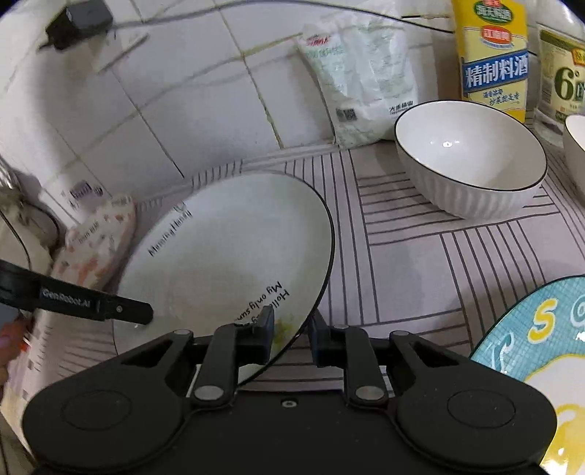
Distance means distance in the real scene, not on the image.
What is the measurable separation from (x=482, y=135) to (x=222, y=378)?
0.24 m

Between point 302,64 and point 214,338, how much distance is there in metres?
0.28

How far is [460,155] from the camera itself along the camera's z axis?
186 mm

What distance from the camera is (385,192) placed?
217 mm

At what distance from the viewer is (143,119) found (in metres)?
0.28

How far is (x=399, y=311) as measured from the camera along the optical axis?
6.02 inches

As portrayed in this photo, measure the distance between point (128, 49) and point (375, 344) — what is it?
36.1 centimetres

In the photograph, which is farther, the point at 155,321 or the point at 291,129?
the point at 291,129

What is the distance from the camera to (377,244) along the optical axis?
188 mm

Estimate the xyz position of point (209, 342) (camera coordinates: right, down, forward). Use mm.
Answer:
(-29, 31, 88)

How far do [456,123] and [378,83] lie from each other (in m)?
0.08

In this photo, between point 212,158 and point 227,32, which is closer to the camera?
point 227,32

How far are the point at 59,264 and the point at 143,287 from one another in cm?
28.4

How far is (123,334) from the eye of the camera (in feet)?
0.57

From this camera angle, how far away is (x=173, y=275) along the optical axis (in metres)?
0.23

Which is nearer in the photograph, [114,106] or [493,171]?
[493,171]

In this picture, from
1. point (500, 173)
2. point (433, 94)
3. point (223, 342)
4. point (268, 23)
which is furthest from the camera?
point (433, 94)

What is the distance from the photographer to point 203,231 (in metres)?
0.25

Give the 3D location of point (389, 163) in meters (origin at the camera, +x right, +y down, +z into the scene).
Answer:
(0.093, -0.086, 0.239)

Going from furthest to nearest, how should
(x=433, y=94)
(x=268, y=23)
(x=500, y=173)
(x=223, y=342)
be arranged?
(x=433, y=94) > (x=268, y=23) > (x=500, y=173) > (x=223, y=342)

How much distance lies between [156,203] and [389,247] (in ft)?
1.02

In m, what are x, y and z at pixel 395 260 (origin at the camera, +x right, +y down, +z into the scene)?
(0.069, 0.005, 0.176)

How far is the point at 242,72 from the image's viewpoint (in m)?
0.25
